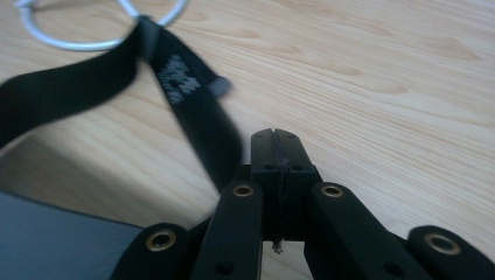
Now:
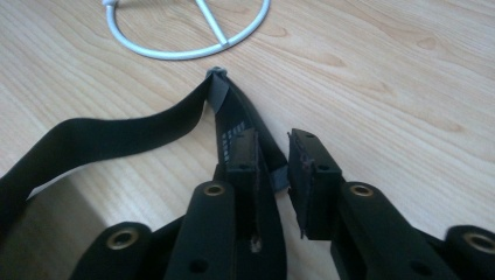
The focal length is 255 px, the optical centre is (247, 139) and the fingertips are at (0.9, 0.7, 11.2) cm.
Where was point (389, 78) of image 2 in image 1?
[297, 42]
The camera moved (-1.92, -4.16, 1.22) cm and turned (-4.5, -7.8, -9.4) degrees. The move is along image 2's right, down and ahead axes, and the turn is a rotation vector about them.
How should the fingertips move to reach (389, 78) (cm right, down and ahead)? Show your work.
Match in image 1: (297, 42)
Lens distortion: small
Without the rotation = (297, 42) rotated by (4.5, 7.8, 9.4) degrees = (355, 27)
Shift in y = 27 − 78 = -51 px
Pixels from centre = 27 − 139 = -112 px
Depth = (focal length × move down − pixels from centre × move ahead) ÷ shift = (255 × (-4.16) − (-112) × 1.22) ÷ (-51) = (-1060.8 − (-136.64)) ÷ (-51) = -924.16 ÷ (-51) = 18.1 cm
Right of the camera = (x − centre x) × depth ÷ focal length = (389 − 247) × 18.1 ÷ 255 = 10.1 cm
Down from the camera = (y − centre y) × depth ÷ focal length = (78 − 139) × 18.1 ÷ 255 = -4.3 cm
From the fingertips = (right, down, depth) − fingertips = (10.1, -4.3, 18.1) − (0.9, 0.7, 11.2) = (9.2, -5.0, 6.9) cm
Is that point where the fingertips would close? no
